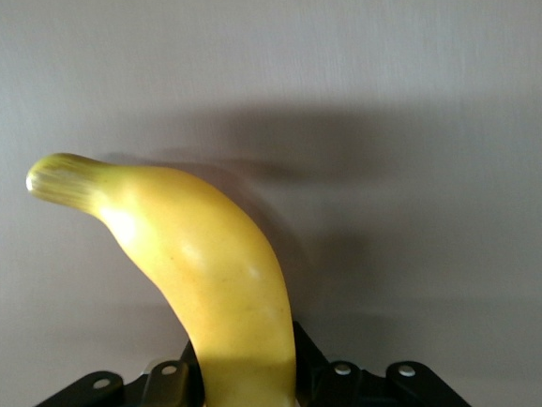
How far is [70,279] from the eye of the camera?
167 mm

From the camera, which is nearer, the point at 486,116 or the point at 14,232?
the point at 486,116

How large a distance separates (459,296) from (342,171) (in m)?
0.067

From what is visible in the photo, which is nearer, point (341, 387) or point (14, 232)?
point (341, 387)

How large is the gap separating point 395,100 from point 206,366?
0.359 ft

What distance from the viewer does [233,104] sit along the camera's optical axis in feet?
0.443

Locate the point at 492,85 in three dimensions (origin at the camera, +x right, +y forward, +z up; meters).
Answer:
(0.074, 0.120, 0.040)

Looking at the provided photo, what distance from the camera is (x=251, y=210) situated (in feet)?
0.474

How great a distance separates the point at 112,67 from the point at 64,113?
0.095ft

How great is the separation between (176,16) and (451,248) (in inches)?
5.23

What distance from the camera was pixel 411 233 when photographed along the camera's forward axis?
13.7 centimetres

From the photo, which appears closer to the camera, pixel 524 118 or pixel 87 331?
pixel 524 118

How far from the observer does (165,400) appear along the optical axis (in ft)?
0.308

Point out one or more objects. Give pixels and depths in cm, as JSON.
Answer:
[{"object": "banana", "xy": [206, 282], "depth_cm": 11.1}]

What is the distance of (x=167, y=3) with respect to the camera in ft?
0.426

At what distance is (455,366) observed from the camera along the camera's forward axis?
0.148m

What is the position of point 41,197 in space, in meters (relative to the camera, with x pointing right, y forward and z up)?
(-0.078, 0.123, 0.002)

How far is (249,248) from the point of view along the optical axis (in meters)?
0.116
